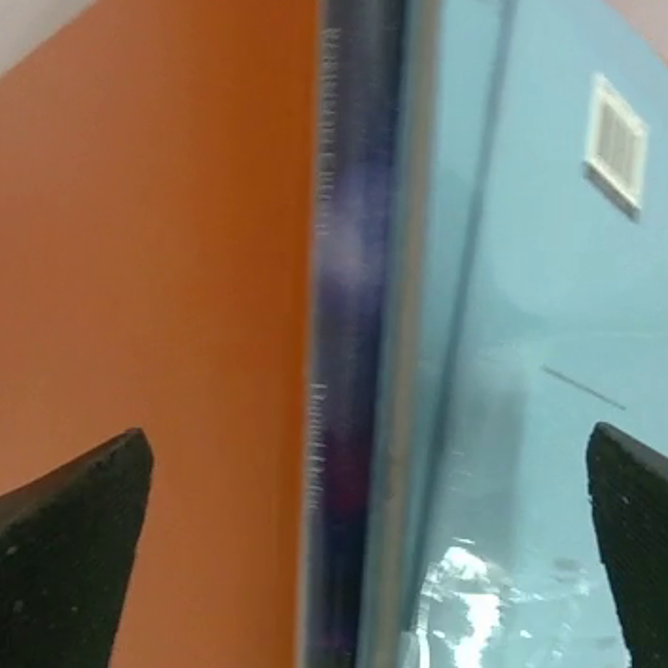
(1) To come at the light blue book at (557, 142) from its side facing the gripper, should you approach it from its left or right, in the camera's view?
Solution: left
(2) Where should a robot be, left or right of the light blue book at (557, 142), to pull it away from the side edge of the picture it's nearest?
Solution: left
